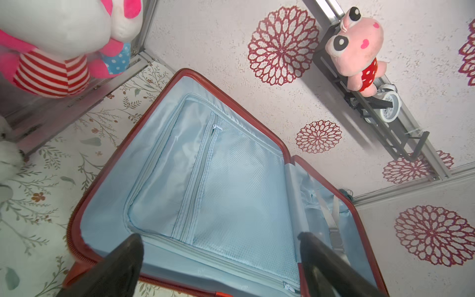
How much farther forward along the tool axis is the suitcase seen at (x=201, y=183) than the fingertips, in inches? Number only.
7.0
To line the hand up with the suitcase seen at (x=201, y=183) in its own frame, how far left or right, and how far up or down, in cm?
left 4.4 and down 10.2
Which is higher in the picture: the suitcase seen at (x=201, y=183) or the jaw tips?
the suitcase seen at (x=201, y=183)
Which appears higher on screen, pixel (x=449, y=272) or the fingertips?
the fingertips
